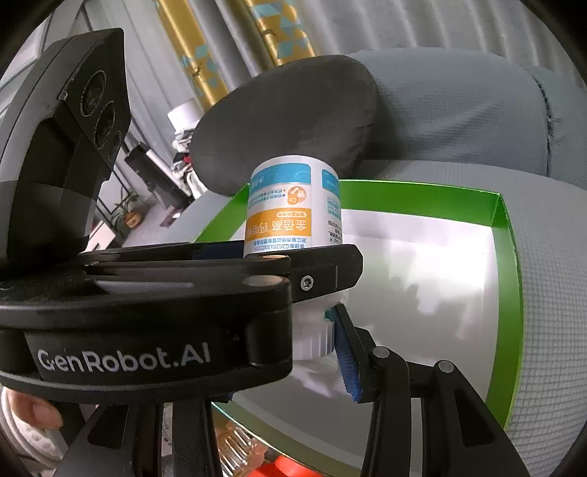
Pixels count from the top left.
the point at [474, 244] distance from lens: 155 millimetres
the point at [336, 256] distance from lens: 87 millimetres
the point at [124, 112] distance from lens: 81 millimetres
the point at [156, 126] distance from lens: 1176 millimetres
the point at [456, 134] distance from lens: 277 millimetres
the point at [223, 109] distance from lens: 384 millimetres
